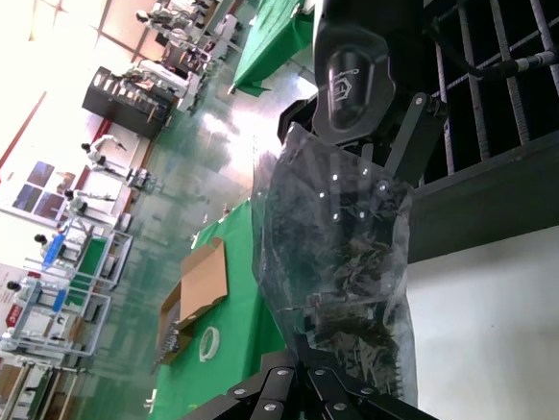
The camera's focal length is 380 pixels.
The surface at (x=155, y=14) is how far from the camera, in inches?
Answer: roughly 207.7 inches
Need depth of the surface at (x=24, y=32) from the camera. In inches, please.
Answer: roughly 260.5 inches
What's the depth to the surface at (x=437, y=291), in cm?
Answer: roughly 51.3 centimeters
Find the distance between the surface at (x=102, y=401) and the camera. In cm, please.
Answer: roughly 462.6 centimeters
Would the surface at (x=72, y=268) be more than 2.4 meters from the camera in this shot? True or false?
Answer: true
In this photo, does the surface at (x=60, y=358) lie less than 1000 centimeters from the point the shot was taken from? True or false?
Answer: true
